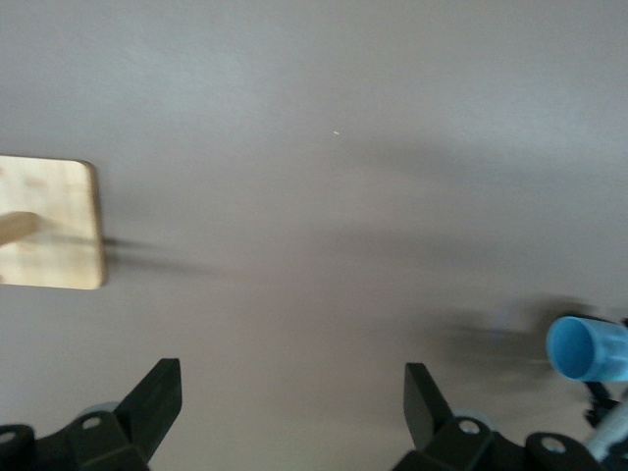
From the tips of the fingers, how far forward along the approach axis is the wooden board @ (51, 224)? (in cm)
Looks like 29 cm.
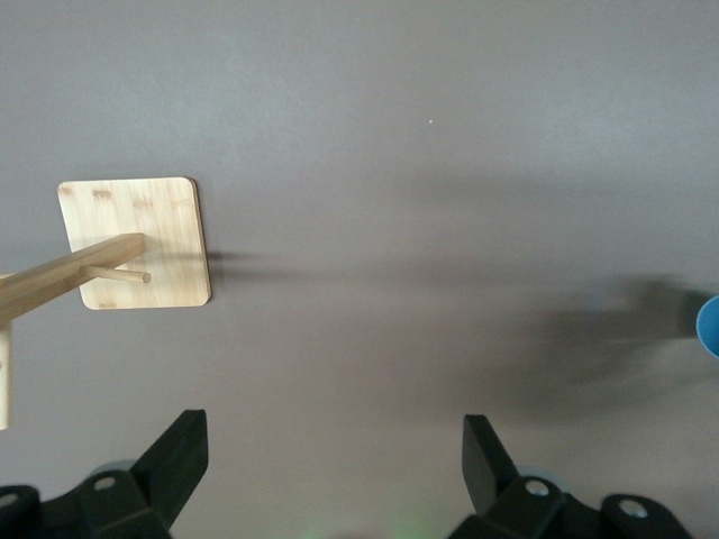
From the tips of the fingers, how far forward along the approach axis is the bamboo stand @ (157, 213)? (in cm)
Looks like 36 cm.
